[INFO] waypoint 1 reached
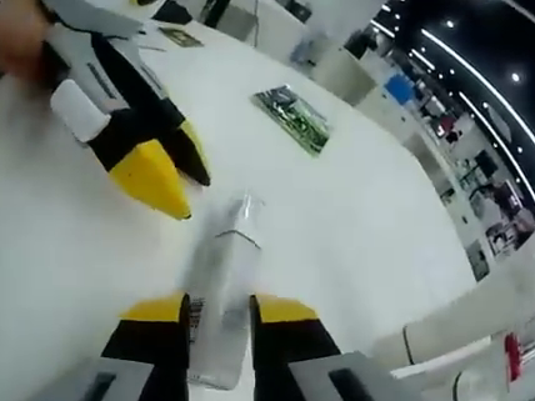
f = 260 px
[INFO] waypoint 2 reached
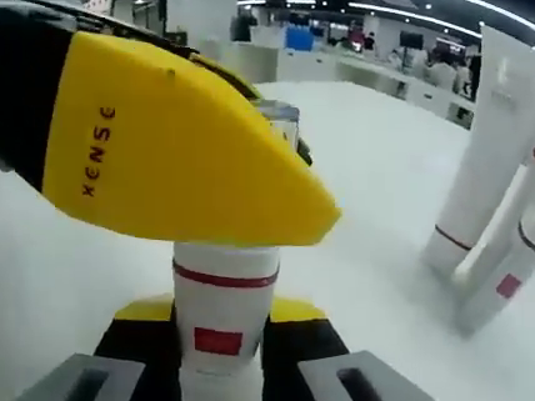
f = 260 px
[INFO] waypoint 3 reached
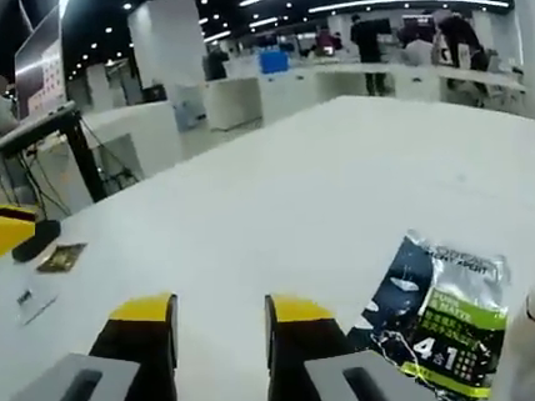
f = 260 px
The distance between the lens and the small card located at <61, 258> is 26 cm.
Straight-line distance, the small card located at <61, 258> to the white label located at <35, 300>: 8 cm.
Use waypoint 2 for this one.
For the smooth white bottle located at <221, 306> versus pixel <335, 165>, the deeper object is pixel <335, 165>.
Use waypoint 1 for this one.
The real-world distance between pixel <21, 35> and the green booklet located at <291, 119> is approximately 37 cm.
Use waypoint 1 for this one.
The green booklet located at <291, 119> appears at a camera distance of 39 cm.
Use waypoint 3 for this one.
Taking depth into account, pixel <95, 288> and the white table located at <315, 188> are 30 cm apart.
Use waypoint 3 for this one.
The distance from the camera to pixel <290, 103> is 262 cm.
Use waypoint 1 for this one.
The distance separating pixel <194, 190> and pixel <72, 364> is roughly 16 cm.
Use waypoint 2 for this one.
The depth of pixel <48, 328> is 11 cm.
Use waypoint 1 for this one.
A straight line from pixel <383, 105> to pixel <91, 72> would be 296 cm long.
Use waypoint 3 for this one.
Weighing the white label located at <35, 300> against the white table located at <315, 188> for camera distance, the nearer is the white label.
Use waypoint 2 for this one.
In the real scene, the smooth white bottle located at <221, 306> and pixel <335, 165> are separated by 31 cm, point to point.
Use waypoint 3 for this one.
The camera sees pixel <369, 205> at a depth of 31 cm.
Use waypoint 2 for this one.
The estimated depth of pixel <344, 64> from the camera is 236 cm.
